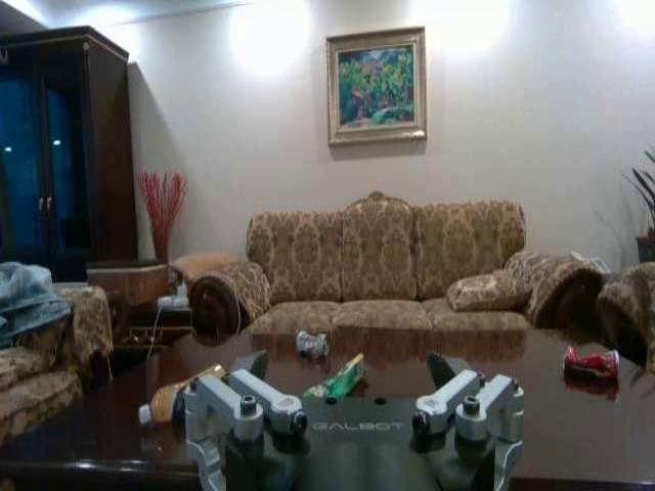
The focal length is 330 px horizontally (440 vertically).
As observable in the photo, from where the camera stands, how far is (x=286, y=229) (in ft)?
8.479

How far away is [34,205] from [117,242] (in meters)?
0.675

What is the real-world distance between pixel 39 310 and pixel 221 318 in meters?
0.848

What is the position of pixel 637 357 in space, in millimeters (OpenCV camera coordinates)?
(1409, 365, 1504)

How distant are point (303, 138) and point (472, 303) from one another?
169.9cm

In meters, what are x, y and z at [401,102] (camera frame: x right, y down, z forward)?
(0.595, -0.919, 2.732)

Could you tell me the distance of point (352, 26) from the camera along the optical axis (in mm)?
2750

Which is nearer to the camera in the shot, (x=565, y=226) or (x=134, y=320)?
(x=134, y=320)

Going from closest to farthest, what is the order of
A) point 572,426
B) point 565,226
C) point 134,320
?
point 572,426, point 134,320, point 565,226

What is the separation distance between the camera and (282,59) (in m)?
2.843

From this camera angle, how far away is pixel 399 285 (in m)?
2.401

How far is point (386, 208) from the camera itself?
251.8cm

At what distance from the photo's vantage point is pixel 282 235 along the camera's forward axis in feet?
8.464

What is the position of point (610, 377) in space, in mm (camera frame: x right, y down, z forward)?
(793, 268, 926)

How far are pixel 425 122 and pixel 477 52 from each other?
567 millimetres

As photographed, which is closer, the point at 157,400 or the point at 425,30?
the point at 157,400

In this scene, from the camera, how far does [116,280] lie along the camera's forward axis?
7.353 ft

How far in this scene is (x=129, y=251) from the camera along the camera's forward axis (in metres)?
2.996

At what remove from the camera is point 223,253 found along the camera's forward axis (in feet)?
8.907

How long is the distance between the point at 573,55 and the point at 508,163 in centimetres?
76.0

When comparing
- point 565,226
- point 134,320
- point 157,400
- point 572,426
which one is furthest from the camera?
point 565,226

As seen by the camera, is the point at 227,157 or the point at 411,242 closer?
the point at 411,242

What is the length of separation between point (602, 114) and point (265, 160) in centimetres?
268.2
